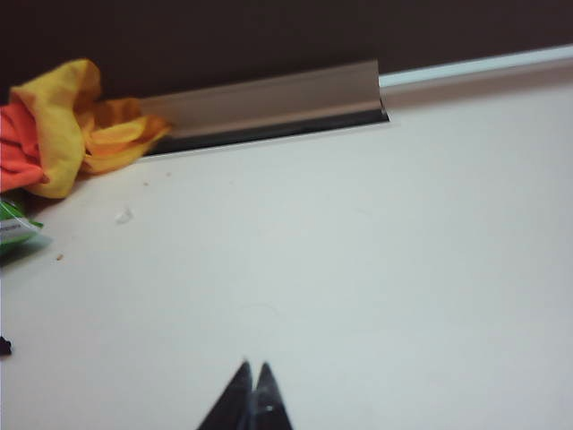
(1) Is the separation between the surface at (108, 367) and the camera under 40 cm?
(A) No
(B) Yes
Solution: (B)
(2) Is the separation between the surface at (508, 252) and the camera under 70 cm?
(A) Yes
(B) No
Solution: (A)
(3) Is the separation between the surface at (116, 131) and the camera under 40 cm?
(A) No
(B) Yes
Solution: (A)
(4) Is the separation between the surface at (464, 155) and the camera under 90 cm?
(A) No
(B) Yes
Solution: (B)
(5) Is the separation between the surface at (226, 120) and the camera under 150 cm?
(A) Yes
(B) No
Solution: (A)
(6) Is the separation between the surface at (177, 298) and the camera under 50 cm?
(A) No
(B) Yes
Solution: (B)
